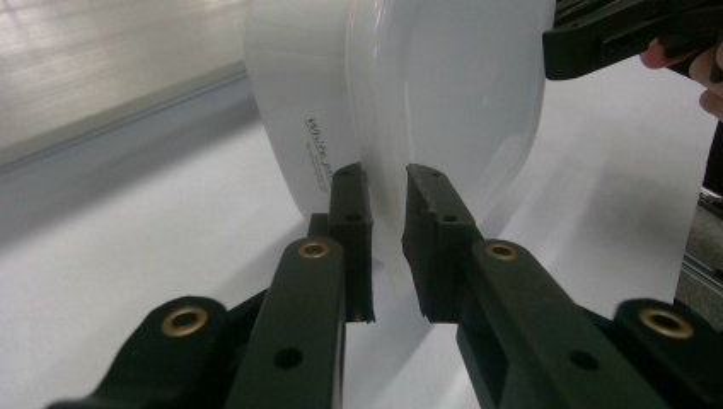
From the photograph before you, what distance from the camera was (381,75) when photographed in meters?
0.101

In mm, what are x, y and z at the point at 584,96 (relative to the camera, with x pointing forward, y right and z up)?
(355, 214, 105)

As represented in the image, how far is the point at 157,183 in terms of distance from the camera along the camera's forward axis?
196mm

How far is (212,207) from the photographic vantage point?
0.638 feet

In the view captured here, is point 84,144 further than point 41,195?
Yes

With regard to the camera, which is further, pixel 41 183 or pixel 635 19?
pixel 41 183

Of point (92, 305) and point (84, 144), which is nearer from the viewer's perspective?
point (92, 305)

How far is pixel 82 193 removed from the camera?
184mm

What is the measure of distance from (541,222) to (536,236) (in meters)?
0.014

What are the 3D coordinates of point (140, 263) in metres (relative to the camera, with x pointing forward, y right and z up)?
(0.168, -0.101, -0.027)

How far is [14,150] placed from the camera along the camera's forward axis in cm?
17.9

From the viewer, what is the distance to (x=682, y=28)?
15.2 centimetres

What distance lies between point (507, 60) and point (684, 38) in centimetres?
7.3

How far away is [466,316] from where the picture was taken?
8.1cm

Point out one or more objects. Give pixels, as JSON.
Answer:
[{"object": "container", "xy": [401, 94]}]

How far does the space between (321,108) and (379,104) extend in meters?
0.031

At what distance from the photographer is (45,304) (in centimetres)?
15.0

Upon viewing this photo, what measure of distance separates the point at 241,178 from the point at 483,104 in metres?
0.134
